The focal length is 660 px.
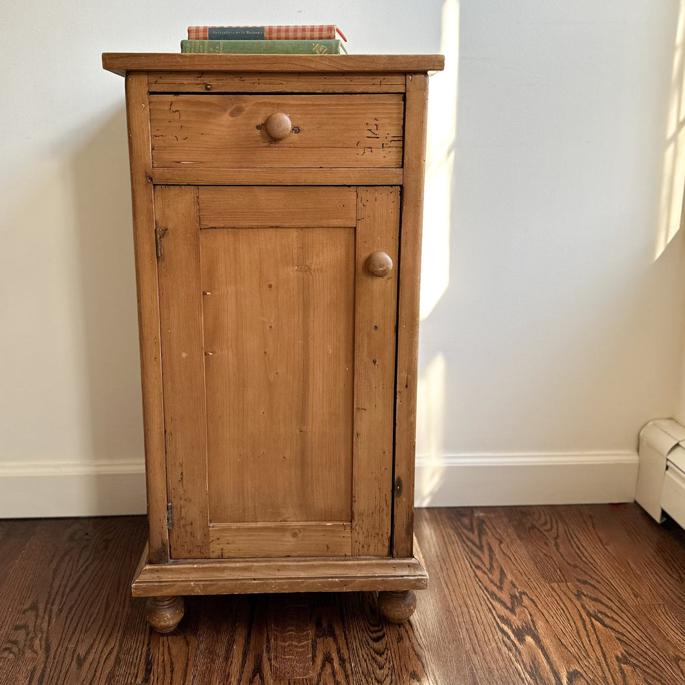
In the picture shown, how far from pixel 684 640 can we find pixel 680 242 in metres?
1.00

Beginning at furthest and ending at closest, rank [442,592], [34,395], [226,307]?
[34,395]
[442,592]
[226,307]

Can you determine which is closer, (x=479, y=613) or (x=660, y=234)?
(x=479, y=613)

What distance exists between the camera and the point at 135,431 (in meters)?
1.77

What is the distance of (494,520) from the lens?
5.82 ft

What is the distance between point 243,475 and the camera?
1280 mm

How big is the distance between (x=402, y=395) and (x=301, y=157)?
476 mm

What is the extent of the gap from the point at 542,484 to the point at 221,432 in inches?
40.0

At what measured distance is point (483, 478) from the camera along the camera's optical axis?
1839 mm

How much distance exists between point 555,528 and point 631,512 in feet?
0.85

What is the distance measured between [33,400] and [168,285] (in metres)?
0.78

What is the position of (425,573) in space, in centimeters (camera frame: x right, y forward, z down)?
(16, 129, 45)

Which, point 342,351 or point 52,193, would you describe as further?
point 52,193

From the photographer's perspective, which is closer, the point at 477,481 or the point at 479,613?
the point at 479,613

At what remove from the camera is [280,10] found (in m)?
1.58

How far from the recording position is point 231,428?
1.26 m

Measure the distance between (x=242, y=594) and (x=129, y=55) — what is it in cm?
111

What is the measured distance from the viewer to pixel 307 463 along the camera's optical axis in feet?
4.21

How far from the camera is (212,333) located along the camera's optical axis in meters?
1.22

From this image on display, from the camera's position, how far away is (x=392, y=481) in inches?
50.8

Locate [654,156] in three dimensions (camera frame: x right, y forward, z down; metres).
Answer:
(0.81, 1.70, -0.48)

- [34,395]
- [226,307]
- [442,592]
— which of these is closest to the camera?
[226,307]

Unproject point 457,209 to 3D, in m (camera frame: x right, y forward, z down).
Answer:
(0.30, 1.70, -0.34)
